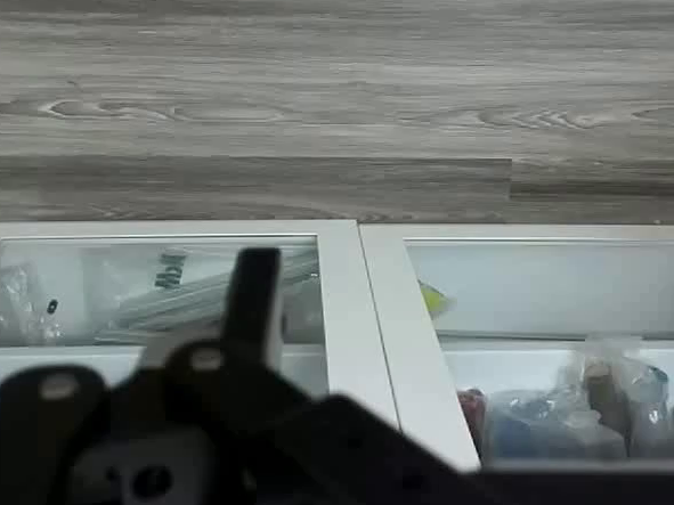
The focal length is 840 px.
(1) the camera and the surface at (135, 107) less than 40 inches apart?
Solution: No.
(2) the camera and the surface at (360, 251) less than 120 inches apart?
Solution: Yes.
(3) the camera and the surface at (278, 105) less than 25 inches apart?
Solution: No.
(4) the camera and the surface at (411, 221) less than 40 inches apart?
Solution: No.
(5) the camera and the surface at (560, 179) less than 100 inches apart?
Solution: Yes.
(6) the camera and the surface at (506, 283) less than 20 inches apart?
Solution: No.
